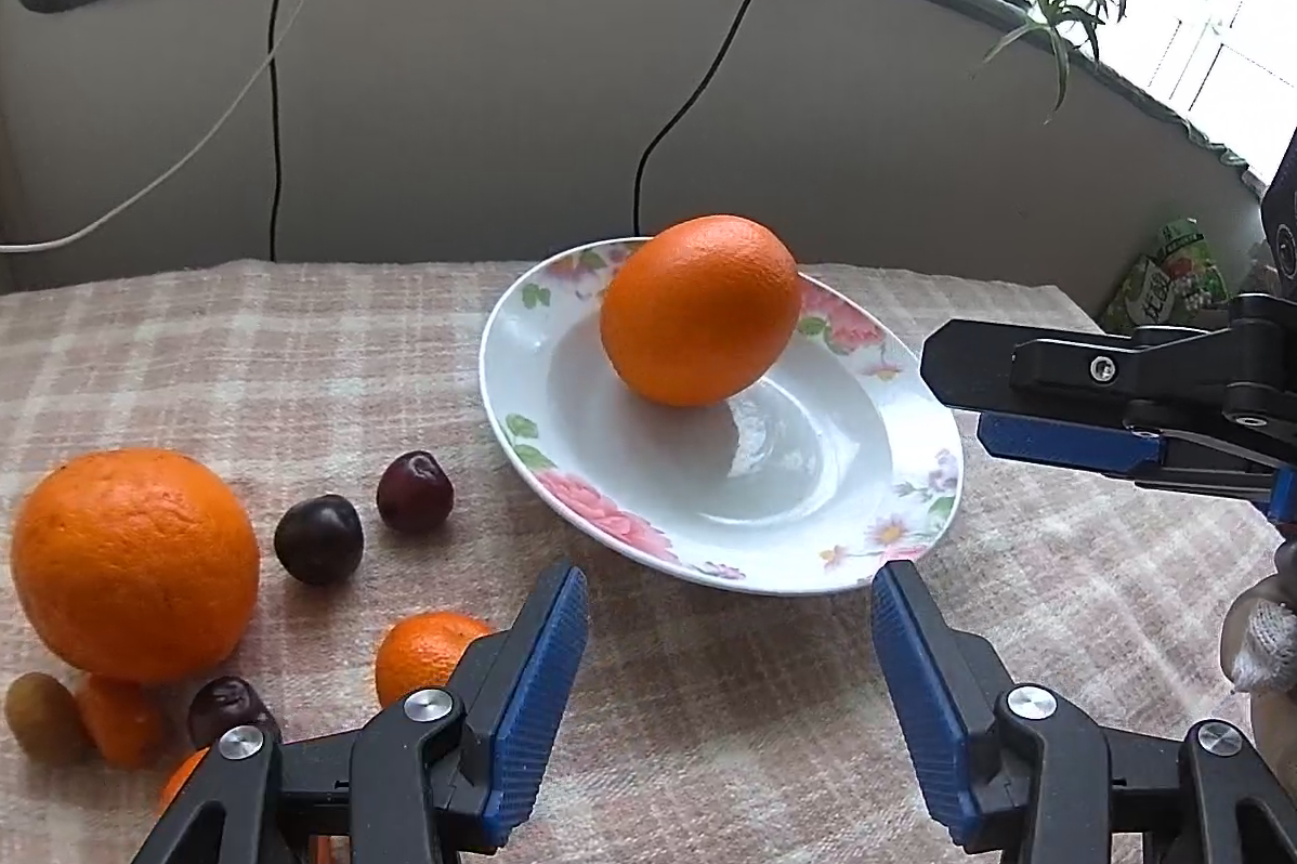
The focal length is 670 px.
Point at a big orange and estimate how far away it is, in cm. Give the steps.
Position in the image: (701, 311)
Edge pixels: (612, 363), (792, 258)
Size in the image = sqrt((792 - 612)^2 + (363 - 258)^2) = 208 px
Physical size: about 7.6 cm
Distance from the camera = focal length * physical size / size in the image = 670 * 7.6 / 208 = 24.5 cm
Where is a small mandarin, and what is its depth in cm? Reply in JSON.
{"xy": [424, 655], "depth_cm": 13.2}
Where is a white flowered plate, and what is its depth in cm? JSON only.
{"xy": [527, 444], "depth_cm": 19.0}
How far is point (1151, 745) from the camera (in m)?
0.068
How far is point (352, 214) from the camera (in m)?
0.357
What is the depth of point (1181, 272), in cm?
70.8
